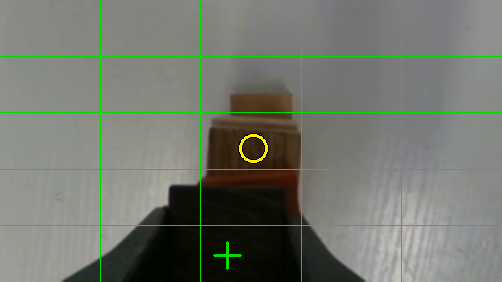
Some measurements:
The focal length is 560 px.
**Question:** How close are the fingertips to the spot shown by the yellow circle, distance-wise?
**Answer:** about 33 mm

